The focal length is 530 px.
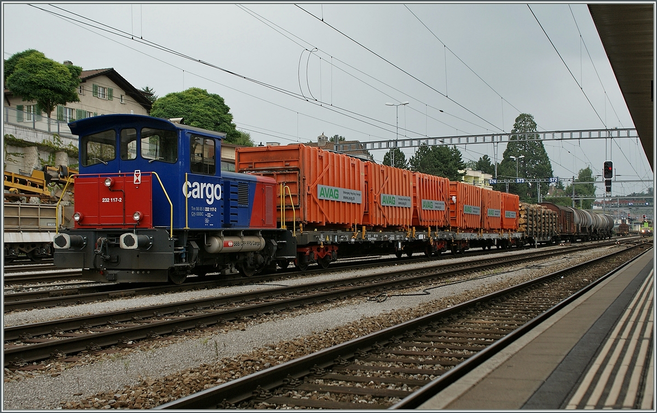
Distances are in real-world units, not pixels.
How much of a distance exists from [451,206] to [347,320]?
18723 mm

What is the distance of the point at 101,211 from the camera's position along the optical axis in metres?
11.1

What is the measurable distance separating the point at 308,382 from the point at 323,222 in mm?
11342

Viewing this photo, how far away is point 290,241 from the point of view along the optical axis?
586 inches

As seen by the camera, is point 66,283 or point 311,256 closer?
point 66,283

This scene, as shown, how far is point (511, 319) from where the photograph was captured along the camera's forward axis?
345 inches

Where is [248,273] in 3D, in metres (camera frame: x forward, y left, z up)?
(14.04, 2.11, -1.75)

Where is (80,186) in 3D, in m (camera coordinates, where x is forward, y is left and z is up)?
(11.40, 5.29, 0.43)

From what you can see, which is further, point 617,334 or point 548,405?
point 617,334

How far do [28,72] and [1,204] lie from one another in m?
39.7

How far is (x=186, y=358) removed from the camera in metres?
6.16

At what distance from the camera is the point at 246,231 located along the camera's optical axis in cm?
1334

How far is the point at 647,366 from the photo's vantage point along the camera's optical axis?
504cm

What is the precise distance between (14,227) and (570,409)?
72.1 ft

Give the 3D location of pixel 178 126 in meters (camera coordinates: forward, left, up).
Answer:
(11.22, 3.15, 1.67)

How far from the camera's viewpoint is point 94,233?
1093 cm

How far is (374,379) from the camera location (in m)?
5.29

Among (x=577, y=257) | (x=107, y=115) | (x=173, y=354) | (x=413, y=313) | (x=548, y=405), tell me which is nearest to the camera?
(x=548, y=405)

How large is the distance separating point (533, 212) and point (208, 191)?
32019mm

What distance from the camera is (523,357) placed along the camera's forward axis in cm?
566

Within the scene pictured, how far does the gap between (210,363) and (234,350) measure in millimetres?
662

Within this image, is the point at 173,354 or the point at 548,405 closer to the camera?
the point at 548,405

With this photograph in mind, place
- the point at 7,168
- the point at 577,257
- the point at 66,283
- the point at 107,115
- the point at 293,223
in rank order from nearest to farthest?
the point at 107,115, the point at 66,283, the point at 293,223, the point at 577,257, the point at 7,168
